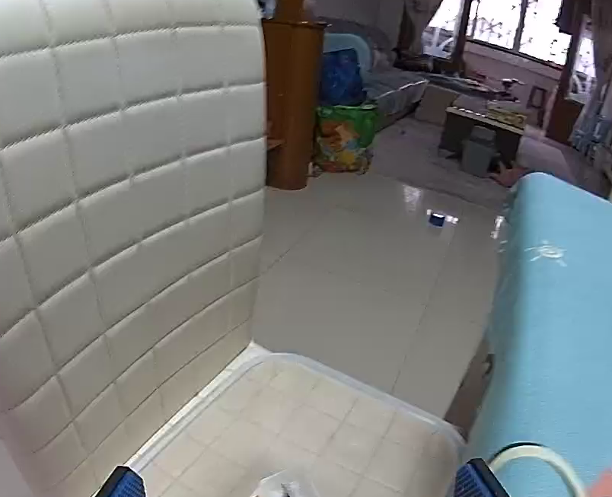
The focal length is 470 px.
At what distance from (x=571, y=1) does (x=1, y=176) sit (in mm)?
6195

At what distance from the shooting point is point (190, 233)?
0.478 metres

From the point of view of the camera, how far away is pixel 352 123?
2.587 metres

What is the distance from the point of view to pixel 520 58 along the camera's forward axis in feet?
16.643

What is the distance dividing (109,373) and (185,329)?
0.391 feet

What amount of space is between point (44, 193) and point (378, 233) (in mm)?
1864

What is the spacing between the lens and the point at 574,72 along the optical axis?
4.753 meters

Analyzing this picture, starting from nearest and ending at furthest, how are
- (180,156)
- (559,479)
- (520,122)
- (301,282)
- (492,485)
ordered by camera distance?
1. (492,485)
2. (559,479)
3. (180,156)
4. (301,282)
5. (520,122)

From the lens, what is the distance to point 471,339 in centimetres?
151.9

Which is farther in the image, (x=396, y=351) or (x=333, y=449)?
(x=396, y=351)

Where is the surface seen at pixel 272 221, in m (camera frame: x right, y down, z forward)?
(-0.145, -0.120, 2.077)

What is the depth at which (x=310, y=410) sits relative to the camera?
45.2cm

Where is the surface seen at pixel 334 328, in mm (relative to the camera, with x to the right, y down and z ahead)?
(92, 254, 1479)

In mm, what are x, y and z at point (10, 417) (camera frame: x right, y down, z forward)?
(-241, 125, 305)

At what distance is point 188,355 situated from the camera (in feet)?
1.787

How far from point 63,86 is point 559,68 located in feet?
19.841

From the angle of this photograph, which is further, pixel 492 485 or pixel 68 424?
pixel 68 424

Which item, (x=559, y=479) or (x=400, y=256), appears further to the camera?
(x=400, y=256)

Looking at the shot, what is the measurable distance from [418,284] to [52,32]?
163.7 cm

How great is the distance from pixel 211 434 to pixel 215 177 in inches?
12.07

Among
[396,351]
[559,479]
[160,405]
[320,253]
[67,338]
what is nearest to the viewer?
[559,479]

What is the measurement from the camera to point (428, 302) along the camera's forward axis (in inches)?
65.66

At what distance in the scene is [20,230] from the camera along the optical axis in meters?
0.292
